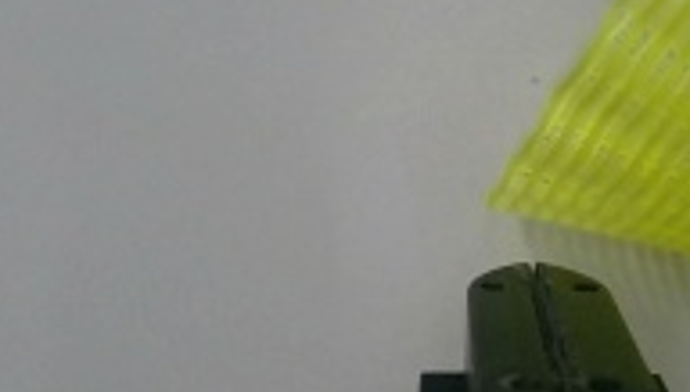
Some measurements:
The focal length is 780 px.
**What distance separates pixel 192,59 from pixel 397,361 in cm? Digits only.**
7.8

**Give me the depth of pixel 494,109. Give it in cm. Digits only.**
14.7

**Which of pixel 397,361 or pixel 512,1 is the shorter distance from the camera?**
pixel 397,361

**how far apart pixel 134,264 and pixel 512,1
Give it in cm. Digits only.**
8.9

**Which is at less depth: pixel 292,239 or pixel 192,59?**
pixel 292,239

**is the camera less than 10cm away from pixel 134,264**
No.

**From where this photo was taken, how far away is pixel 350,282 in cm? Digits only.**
14.0

